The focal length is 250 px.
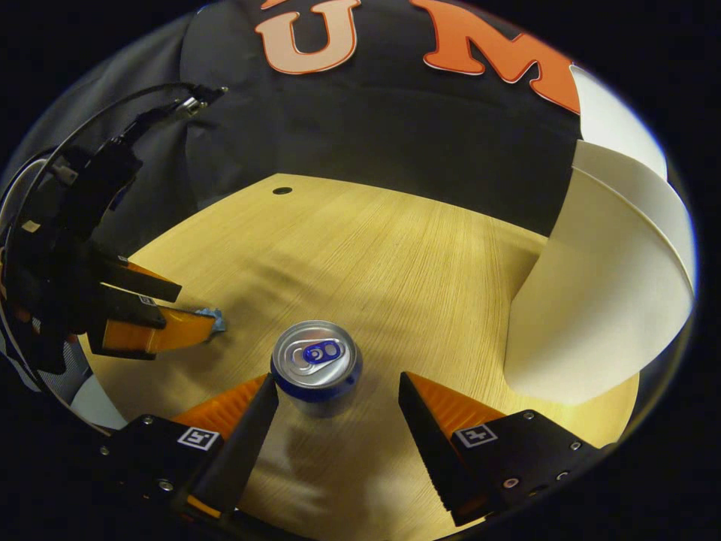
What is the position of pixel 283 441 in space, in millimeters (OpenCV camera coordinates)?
(-57, 158, 140)

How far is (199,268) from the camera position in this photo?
0.995ft

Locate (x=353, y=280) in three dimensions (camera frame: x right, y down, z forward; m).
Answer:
(-0.009, 0.014, 0.299)

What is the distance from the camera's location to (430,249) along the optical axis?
35.3cm

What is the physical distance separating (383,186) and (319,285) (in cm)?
31.3

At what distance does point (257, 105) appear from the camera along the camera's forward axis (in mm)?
378

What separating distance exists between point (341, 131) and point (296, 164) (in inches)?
6.58

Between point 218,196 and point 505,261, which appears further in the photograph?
point 218,196

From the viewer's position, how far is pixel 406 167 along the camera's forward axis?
421 mm

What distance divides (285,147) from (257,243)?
0.30m

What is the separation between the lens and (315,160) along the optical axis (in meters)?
0.48

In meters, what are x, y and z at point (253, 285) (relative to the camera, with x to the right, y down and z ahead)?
(-0.136, 0.021, 0.284)

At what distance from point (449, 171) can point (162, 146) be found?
0.74 metres

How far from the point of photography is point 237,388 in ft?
0.35

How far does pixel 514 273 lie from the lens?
1.019 feet

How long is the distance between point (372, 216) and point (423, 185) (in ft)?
0.46

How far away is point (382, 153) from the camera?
16.24 inches

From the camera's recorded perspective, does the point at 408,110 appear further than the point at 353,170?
No

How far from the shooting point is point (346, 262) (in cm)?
32.3

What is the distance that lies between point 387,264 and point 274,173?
0.46 meters

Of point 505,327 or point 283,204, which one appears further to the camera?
point 283,204

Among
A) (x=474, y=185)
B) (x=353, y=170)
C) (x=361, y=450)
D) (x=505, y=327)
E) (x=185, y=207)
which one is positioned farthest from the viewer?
(x=185, y=207)

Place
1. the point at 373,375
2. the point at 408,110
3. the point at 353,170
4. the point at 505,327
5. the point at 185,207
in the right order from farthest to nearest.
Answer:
the point at 185,207 → the point at 353,170 → the point at 408,110 → the point at 505,327 → the point at 373,375
